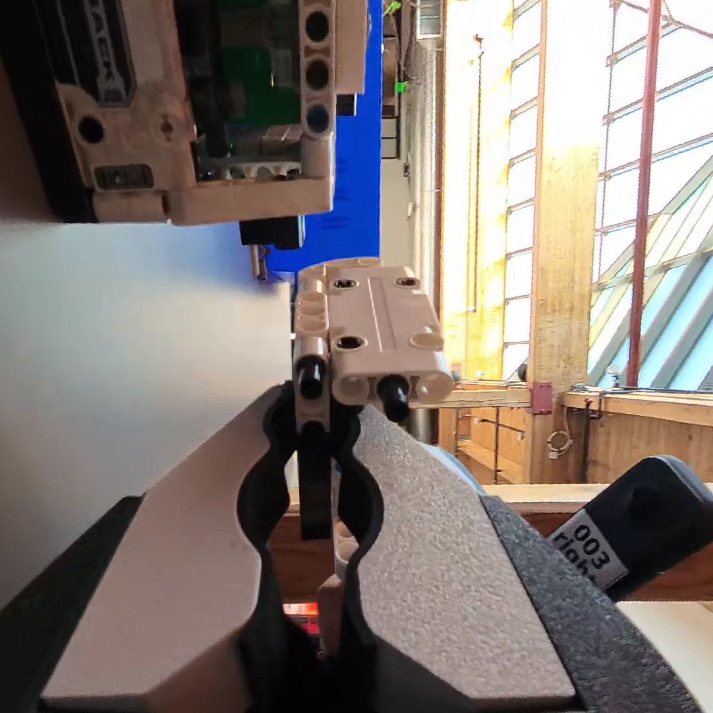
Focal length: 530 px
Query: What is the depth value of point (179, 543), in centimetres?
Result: about 7.9 cm
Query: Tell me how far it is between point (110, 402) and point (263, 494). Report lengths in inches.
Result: about 2.8 in
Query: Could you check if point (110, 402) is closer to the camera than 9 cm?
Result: no
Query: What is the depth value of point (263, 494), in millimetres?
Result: about 97 mm
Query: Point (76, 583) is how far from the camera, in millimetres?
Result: about 71 mm
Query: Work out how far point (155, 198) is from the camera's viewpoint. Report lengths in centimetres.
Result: about 12.7 cm
